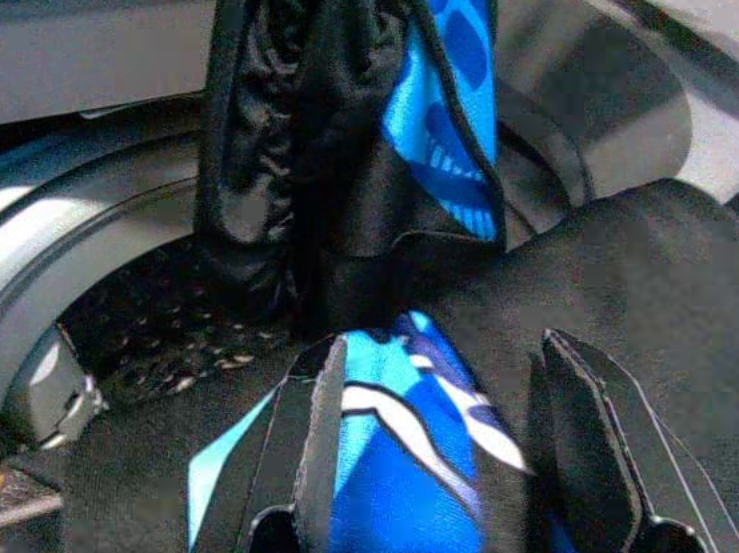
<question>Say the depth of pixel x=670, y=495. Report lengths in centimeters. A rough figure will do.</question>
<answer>7</answer>
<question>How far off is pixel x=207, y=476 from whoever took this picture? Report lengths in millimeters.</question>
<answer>107</answer>
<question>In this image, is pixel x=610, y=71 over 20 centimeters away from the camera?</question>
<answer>Yes.</answer>
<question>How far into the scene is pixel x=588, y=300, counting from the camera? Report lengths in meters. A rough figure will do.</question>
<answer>0.14</answer>
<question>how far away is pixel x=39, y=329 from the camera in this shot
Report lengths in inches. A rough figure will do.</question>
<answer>16</answer>
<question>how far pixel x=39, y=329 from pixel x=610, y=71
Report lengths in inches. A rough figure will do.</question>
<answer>16</answer>
